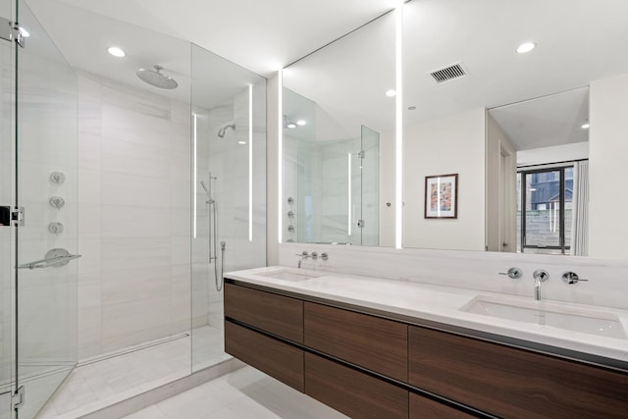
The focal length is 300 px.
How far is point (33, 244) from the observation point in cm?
191

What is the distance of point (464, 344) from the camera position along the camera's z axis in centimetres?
108

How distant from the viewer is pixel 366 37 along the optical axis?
2072 mm

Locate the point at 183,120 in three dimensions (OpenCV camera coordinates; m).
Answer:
(-1.43, -0.99, 3.30)

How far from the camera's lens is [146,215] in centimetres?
303

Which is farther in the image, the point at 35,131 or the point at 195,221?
the point at 195,221

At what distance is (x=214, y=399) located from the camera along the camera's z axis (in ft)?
6.86

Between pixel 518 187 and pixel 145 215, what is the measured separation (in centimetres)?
312

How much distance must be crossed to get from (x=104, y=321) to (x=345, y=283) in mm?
2363

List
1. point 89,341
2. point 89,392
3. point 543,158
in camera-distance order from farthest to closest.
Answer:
point 89,341 > point 89,392 > point 543,158

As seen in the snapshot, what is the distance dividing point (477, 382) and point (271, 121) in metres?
2.44

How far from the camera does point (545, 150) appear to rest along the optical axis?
4.83ft

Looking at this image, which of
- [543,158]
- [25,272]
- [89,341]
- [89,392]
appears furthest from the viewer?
[89,341]

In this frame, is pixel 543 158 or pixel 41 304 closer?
pixel 543 158

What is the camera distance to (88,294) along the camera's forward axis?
2.65m

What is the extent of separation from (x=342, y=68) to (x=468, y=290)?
176cm

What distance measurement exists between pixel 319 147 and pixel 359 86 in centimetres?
57

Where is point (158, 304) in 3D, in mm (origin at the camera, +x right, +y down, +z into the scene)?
(-1590, 973, 3062)

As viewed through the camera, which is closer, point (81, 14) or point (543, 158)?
point (543, 158)

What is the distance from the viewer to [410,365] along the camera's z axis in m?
1.22

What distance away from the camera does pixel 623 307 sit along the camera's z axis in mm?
1220

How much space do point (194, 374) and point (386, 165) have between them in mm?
2104

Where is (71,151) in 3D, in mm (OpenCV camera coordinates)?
(-1946, -464, 2400)
